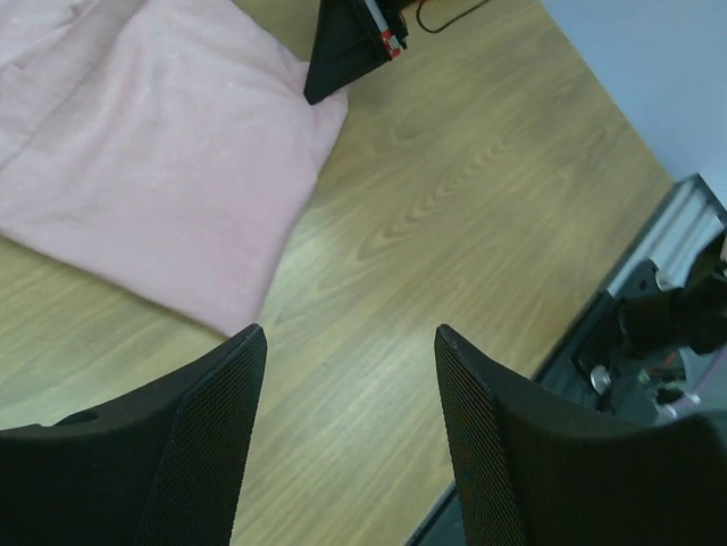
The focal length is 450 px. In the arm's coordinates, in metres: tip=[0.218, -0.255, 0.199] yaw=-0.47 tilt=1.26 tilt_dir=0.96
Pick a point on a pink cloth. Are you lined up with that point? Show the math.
Pink cloth: pixel (165, 147)
Going straight down, the gripper lands at: (248, 390)
Error right in the image ≈ -0.079 m
Error up in the image ≈ 0.173 m
Image right, in the arm's axes = (cos(yaw), sin(yaw)) = (cos(-0.47), sin(-0.47)) = (0.892, -0.453)
Image up, in the arm's axes = (-sin(yaw), cos(yaw)) = (0.453, 0.892)
Move = error right · image right + error up · image up = -0.079 · (0.892, -0.453) + 0.173 · (0.453, 0.892) = (0.008, 0.190) m
New position = tip + move = (0.218, -0.255) + (0.008, 0.190) = (0.226, -0.065) m
Distance to move = √(0.008² + 0.190²) = 0.190 m
Lined up (within 0.02 m)? 0.190 ≥ 0.02, so no
